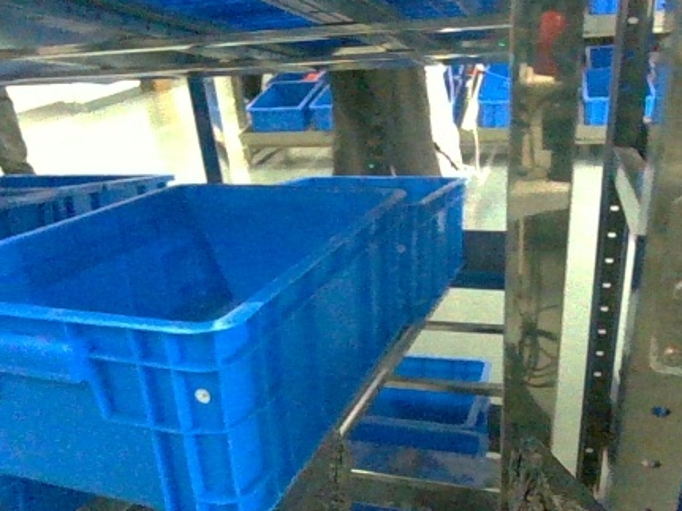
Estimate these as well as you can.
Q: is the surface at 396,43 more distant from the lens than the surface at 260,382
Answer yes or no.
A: yes
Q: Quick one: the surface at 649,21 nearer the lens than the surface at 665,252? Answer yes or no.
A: no
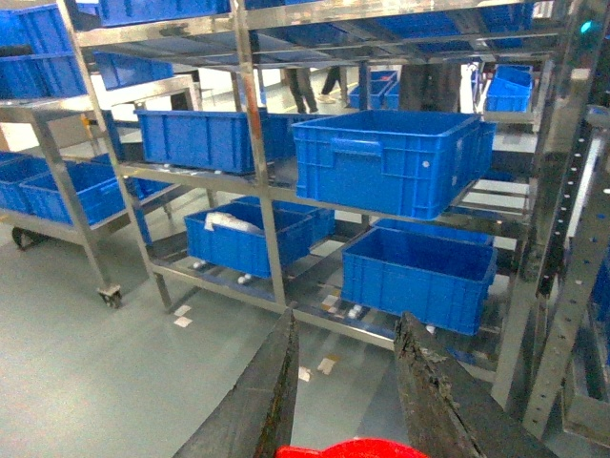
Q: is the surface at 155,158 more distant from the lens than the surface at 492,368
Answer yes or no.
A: yes
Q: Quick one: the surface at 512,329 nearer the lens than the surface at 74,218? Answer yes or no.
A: yes
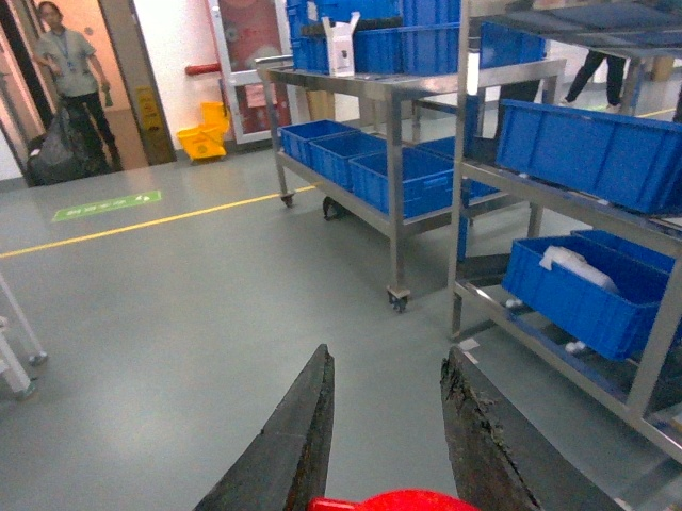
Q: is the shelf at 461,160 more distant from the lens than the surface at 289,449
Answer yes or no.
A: yes
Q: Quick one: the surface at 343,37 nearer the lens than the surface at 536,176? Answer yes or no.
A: no
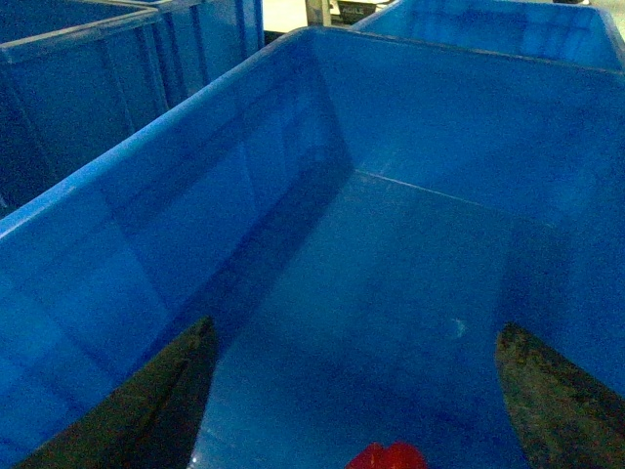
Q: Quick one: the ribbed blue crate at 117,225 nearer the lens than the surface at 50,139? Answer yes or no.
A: yes
